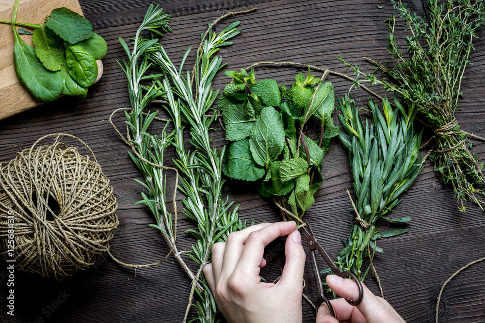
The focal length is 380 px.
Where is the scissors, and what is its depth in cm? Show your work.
Pixel: (333, 268)
Endpoints: (305, 221), (352, 305)
Apparent size = √((352 - 305)² + (305 - 221)²) = 96 px
True size ≈ 9.2 cm
Depth = focal length · true size / apparent size = 380 · 9.2 / 96 = 36.4 cm
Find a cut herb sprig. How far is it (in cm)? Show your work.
Pixel: (378, 173)
Endpoints: (362, 279), (386, 99)
Apparent size = √((386 - 362)² + (279 - 99)²) = 182 px
True size ≈ 18.6 cm
Depth = focal length · true size / apparent size = 380 · 18.6 / 182 = 38.8 cm
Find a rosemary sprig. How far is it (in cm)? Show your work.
Pixel: (140, 127)
Endpoints: (148, 8), (201, 287)
Apparent size = √((201 - 148)² + (287 - 8)²) = 284 px
True size ≈ 29.1 cm
Depth = focal length · true size / apparent size = 380 · 29.1 / 284 = 38.9 cm
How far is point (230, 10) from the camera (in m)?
0.416
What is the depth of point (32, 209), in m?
0.331
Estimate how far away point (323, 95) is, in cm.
37.8
